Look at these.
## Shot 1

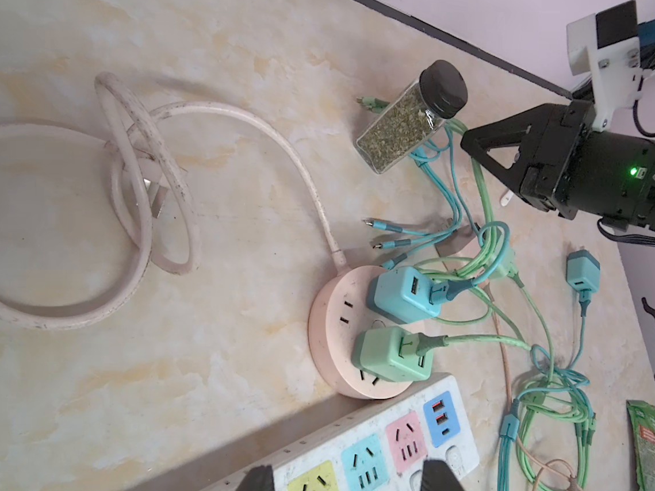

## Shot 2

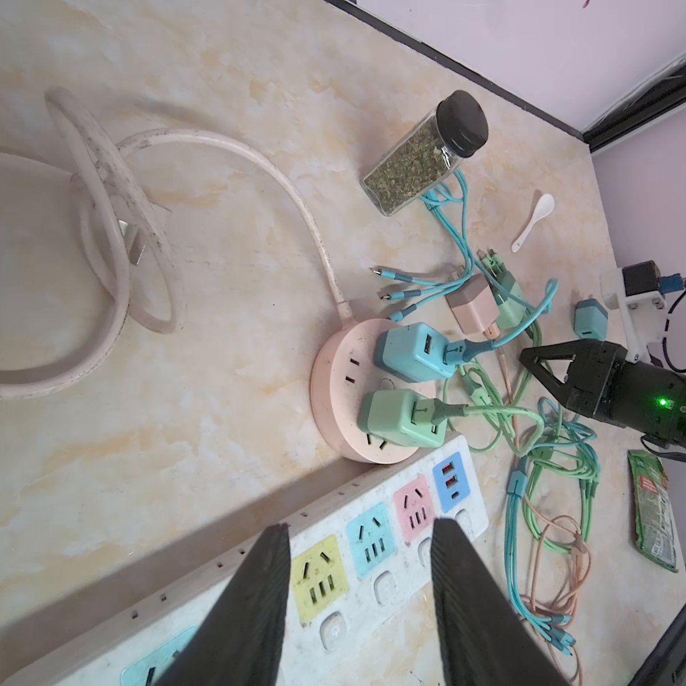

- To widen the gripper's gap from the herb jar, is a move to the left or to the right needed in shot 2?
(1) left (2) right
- 1
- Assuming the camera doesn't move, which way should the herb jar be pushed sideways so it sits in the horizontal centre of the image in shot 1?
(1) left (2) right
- 1
